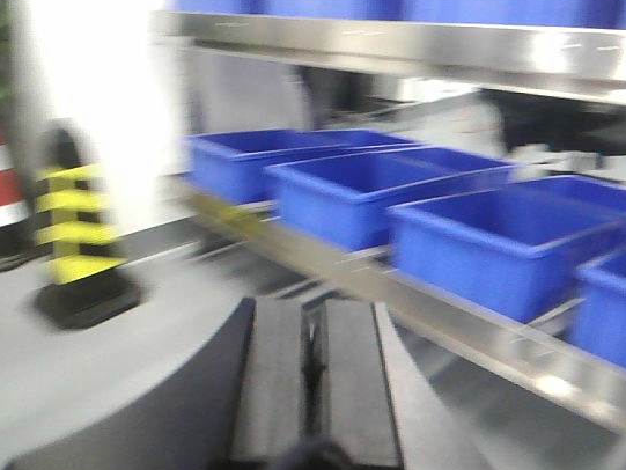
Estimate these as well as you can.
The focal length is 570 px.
0.95 m — is the shelf at (453, 313) closer than that to the camera? Return a boolean. Answer: False
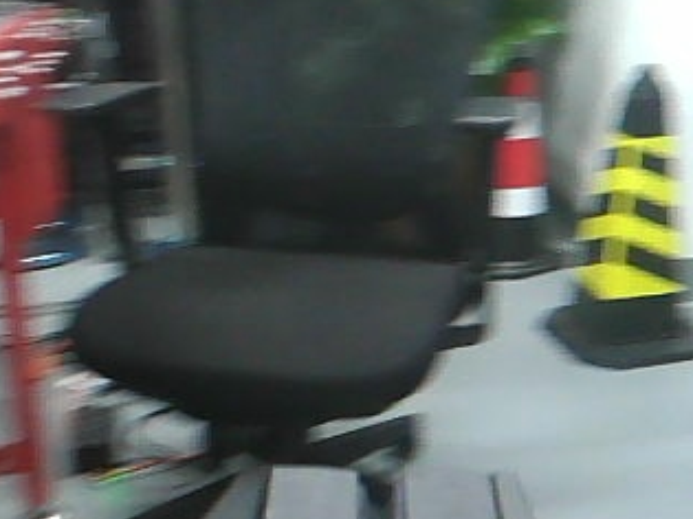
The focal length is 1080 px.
4 m — is point (491, 383) closer than that to the camera? Return a boolean. Answer: True
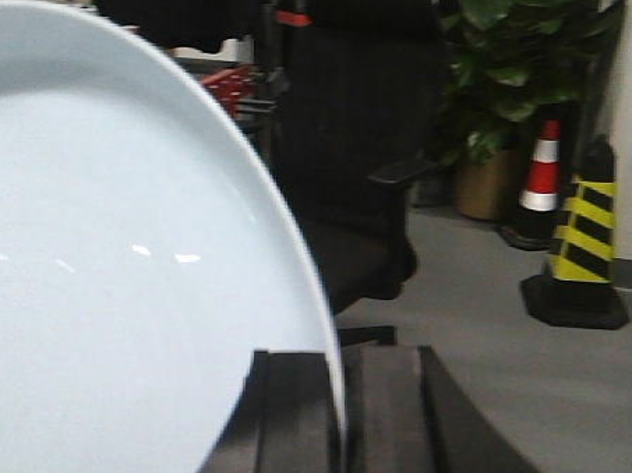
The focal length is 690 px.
0.067 m — is the plain white plate at (60, 300) closer than that to the camera? Return a boolean. Answer: False
